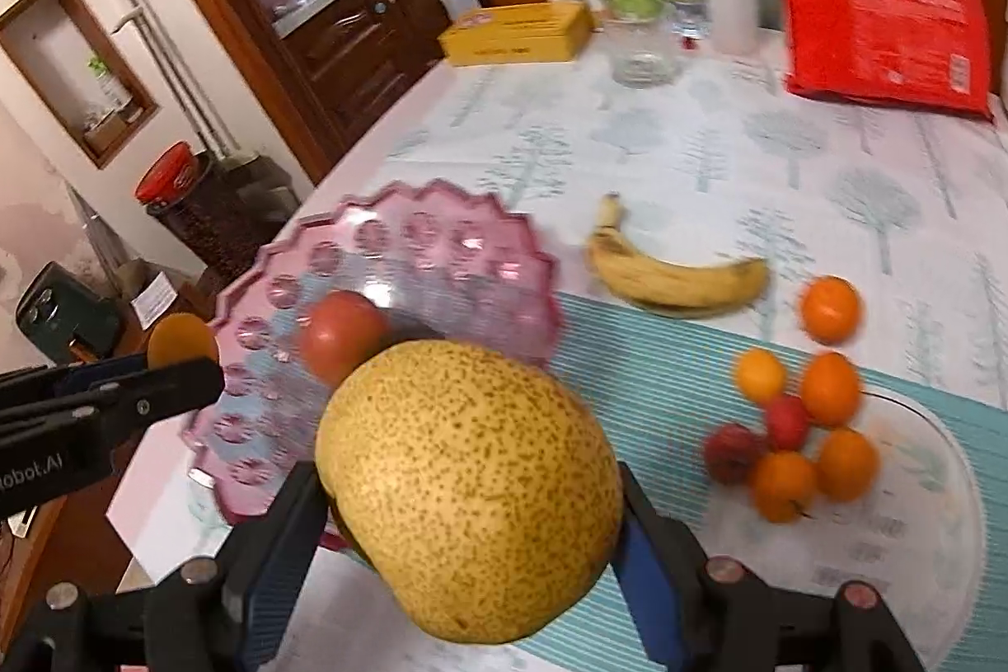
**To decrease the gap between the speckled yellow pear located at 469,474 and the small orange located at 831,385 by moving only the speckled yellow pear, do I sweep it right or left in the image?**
Right

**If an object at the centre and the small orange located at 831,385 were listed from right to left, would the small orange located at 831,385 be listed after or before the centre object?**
Before

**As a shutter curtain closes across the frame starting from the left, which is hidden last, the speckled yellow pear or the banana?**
The banana

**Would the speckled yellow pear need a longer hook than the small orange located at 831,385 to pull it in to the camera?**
No

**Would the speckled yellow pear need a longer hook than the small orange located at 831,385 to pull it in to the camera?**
No

